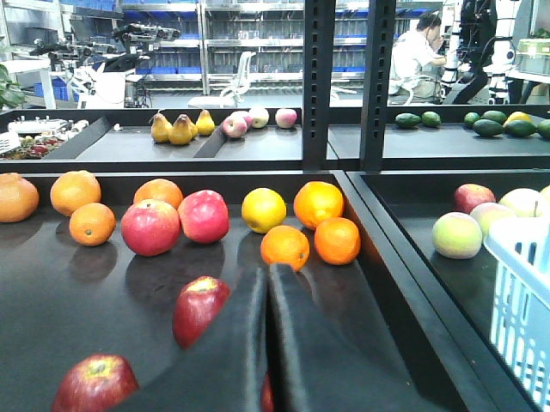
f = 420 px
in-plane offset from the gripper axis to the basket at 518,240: Right: 28 centimeters, down: 15 centimeters
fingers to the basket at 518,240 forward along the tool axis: 31 centimeters
